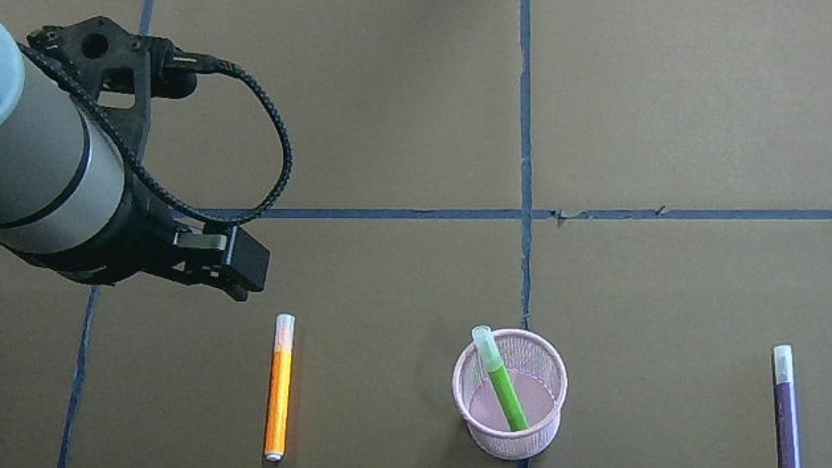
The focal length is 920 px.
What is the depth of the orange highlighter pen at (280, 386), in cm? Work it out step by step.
Real size ≈ 13.7 cm
Endpoints: (273, 461), (287, 312)
Size in pixels = √((287 − 273)² + (461 − 312)²) = 150 px
Distance = focal length × real size / size in pixels = 920 × 13.7 / 150 = 84.0 cm
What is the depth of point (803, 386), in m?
0.839
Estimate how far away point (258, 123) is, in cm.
93.2
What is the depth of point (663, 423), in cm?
82.6
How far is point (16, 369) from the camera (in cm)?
83.6
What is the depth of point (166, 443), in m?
0.817
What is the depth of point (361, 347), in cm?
85.2
